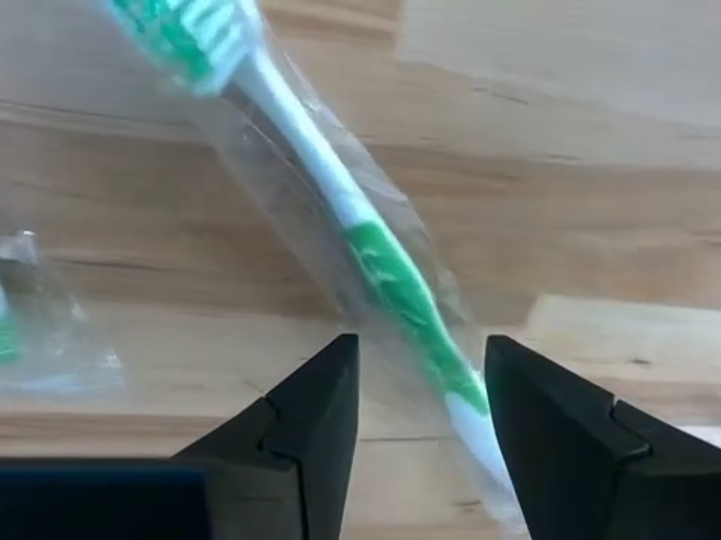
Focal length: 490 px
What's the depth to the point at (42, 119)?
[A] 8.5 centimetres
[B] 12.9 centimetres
[A]

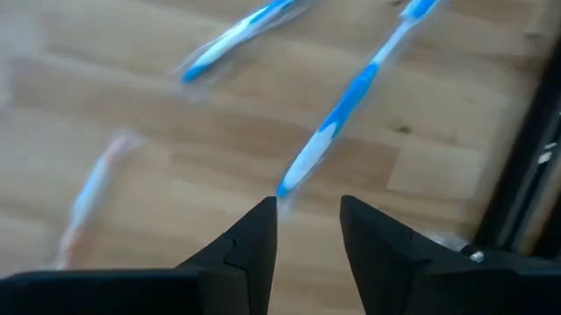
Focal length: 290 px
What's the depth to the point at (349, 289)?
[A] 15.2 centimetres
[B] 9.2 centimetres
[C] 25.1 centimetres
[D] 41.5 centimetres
[C]

